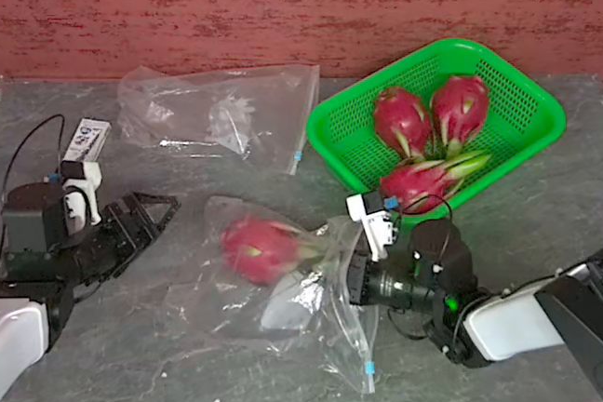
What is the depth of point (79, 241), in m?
0.750
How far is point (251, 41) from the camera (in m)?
1.192
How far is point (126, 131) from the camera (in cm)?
104.6
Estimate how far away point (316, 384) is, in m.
0.887
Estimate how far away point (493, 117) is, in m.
1.170
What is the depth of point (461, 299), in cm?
78.4
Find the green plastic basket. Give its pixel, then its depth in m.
(524, 116), 1.127 m
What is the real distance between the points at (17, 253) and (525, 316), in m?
0.507
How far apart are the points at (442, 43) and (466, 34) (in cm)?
4.8
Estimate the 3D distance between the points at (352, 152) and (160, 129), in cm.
32.5
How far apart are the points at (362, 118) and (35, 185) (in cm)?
58.1
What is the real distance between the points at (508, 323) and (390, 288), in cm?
18.2
